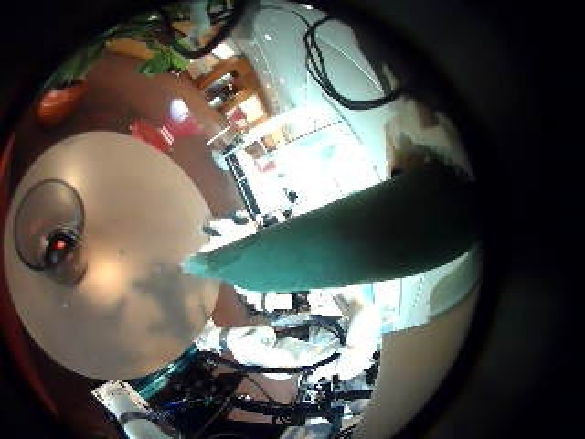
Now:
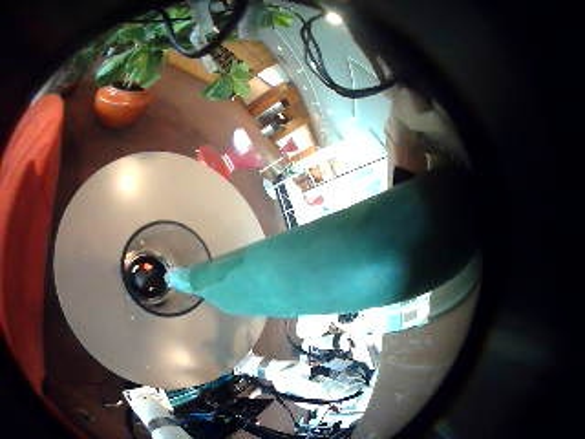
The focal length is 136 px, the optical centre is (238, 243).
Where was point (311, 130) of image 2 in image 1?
[263, 100]
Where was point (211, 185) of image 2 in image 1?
[136, 155]
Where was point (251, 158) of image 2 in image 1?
[193, 128]
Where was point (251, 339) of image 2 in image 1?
[206, 311]
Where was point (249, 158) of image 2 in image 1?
[191, 128]
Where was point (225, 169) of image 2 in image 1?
[164, 142]
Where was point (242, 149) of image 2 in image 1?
[181, 119]
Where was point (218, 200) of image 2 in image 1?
[145, 168]
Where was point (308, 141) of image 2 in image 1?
[258, 110]
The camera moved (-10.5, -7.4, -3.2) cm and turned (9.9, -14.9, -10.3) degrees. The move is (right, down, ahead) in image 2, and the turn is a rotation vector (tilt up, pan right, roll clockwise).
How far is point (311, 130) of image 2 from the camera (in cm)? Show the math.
Same point in image 1: (263, 100)
Lens distortion: too large to triangulate
Depth by eye ≈ 424.0 cm
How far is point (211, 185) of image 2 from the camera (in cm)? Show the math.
Same point in image 1: (136, 155)
Lens distortion: too large to triangulate
Depth by eye ≈ 60.2 cm
